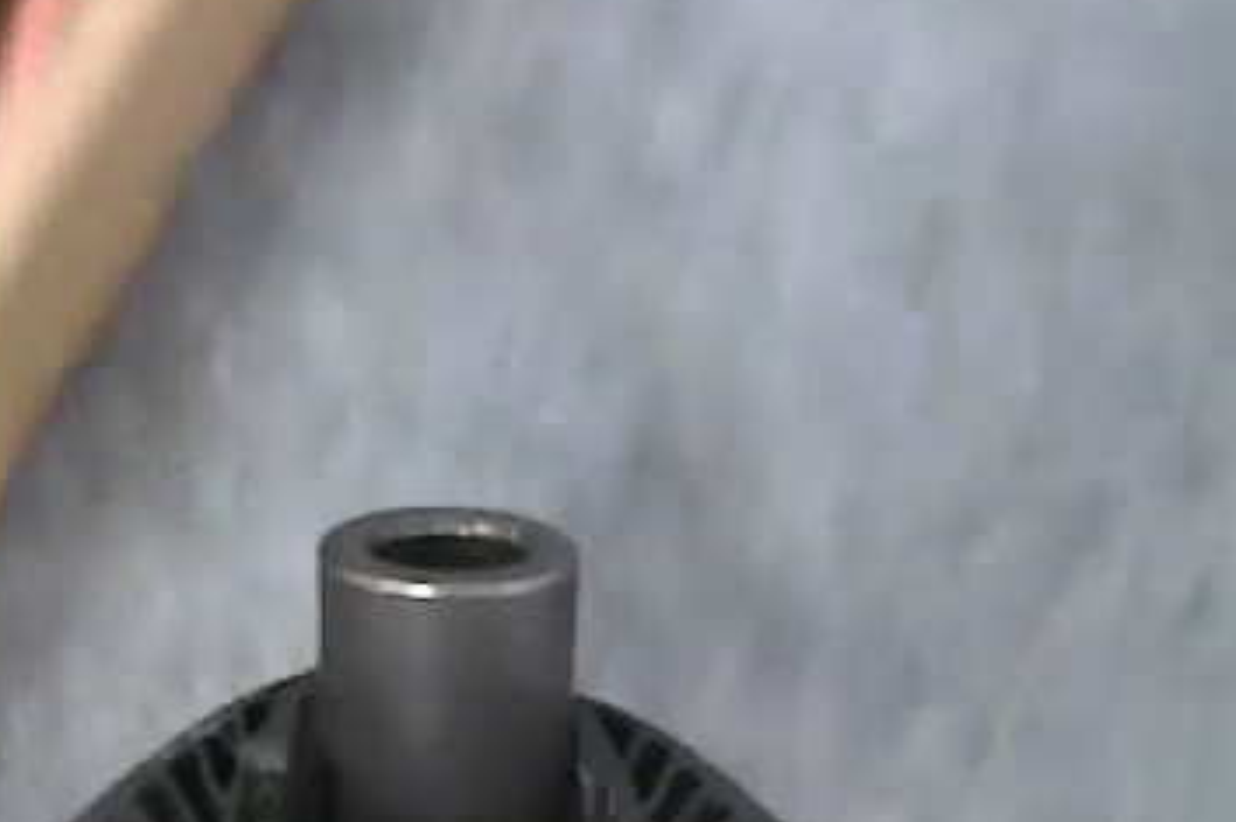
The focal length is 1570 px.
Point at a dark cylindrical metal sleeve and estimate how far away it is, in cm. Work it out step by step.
Position in the image: (446, 662)
Edge pixels: (322, 772), (571, 777)
Apparent size = √((571 - 322)² + (777 - 772)²) = 249 px
Physical size ≈ 1.8 cm
Depth = focal length · physical size / apparent size = 1570 · 1.8 / 249 = 11.3 cm
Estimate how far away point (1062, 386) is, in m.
0.17
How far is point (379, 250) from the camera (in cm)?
16.0
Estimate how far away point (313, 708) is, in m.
0.12
